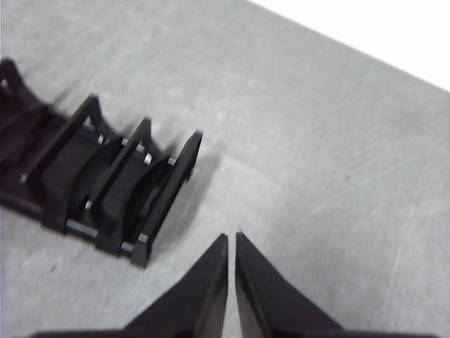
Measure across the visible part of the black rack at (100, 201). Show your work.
Actual size ≈ 12.4 cm
Edges: (53, 230), (100, 106)
Size in pixels = √((100 − 53)² + (230 − 106)²) = 133 px
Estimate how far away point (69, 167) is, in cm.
33.2
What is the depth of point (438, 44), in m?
0.536
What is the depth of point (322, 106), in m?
0.485
